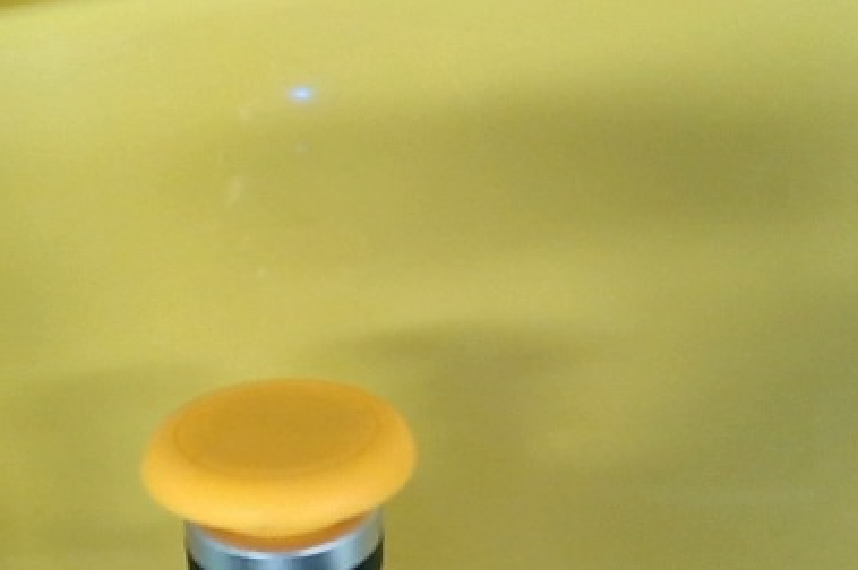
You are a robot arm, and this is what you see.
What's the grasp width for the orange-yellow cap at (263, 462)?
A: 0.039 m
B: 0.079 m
A
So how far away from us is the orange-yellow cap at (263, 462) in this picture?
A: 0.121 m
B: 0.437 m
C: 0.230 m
A
